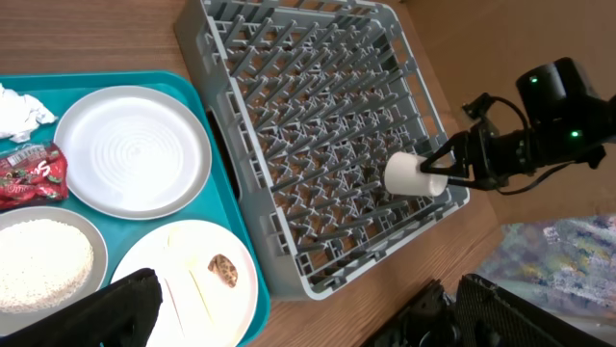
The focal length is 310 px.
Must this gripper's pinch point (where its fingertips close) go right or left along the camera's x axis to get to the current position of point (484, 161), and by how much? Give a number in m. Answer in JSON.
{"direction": "right", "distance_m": 0.241}

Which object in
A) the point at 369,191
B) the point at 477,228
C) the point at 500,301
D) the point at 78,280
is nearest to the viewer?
the point at 500,301

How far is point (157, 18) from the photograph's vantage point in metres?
0.50

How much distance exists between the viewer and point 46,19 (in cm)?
41.2

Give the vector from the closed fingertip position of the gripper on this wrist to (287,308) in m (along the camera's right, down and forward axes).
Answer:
(-0.033, 0.178, 0.397)

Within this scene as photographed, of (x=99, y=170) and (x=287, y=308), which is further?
(x=287, y=308)

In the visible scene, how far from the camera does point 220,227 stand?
44.8 cm

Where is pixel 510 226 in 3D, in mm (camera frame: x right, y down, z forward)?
(615, 160, 946)

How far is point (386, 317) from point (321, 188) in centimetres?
28.3

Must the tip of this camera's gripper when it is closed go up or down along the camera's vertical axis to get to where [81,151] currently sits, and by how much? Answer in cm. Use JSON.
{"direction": "up", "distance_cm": 6.2}

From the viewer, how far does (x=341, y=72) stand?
698 millimetres

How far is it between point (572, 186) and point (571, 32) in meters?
0.38

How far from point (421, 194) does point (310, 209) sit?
0.616ft

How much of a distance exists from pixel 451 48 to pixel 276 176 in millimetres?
723

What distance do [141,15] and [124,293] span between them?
0.54 m

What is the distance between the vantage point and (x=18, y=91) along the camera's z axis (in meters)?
0.37

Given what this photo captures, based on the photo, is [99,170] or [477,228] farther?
[477,228]

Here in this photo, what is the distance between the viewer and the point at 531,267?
931mm

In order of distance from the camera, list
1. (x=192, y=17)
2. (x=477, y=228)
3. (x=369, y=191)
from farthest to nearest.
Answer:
(x=477, y=228)
(x=369, y=191)
(x=192, y=17)

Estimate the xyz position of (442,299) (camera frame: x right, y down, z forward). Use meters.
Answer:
(0.287, 0.268, 0.669)

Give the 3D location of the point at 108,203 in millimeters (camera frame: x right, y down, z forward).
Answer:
(-251, 37, 388)

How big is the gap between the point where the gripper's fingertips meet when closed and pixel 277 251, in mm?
350

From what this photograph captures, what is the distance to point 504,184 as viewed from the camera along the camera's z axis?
46.2cm

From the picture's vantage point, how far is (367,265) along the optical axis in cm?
47.9

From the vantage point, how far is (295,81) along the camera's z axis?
611mm

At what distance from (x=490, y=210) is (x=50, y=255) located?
1.03 m

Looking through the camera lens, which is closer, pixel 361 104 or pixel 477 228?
pixel 361 104
